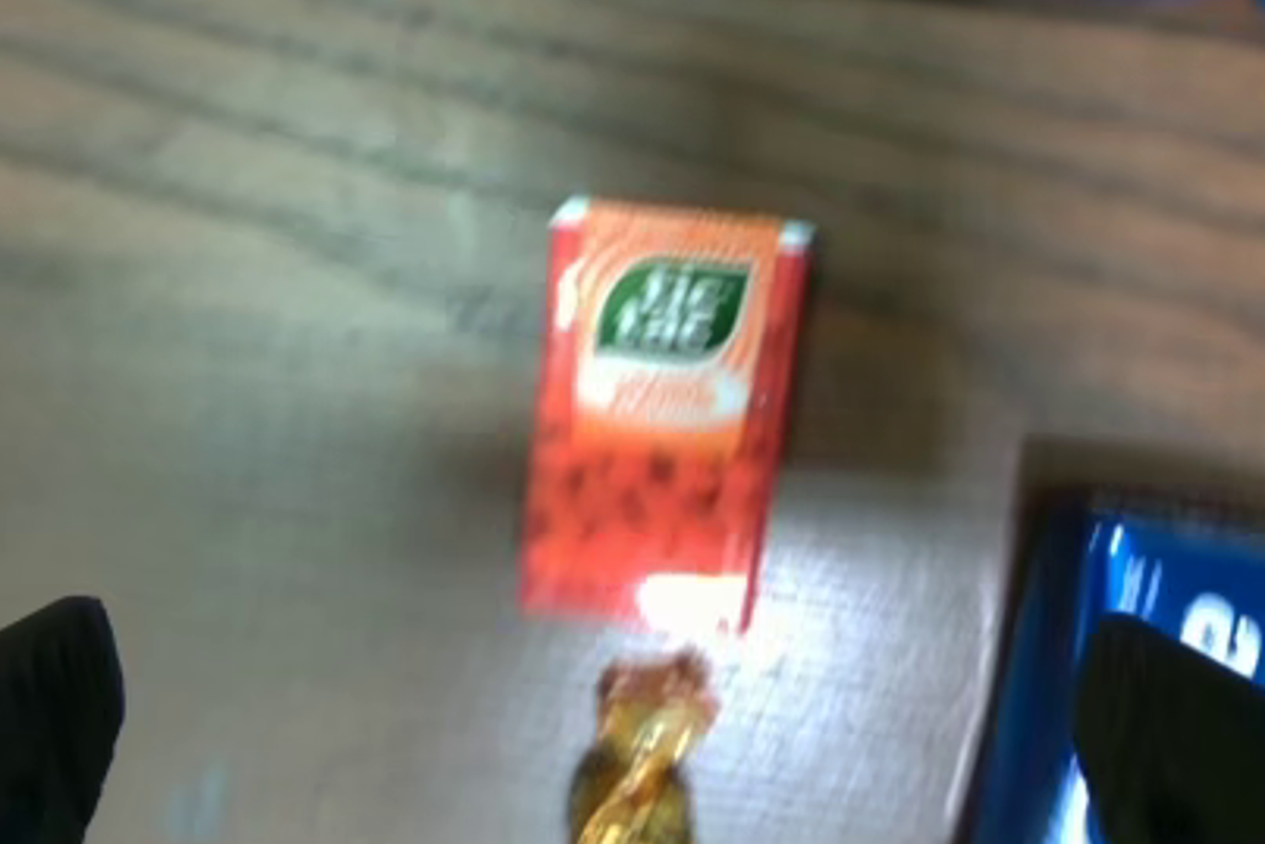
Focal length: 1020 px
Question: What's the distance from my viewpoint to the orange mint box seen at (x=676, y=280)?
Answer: 15.0 cm.

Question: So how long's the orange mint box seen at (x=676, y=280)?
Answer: 6.4 cm.

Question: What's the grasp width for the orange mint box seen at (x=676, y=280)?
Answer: 3.7 cm.

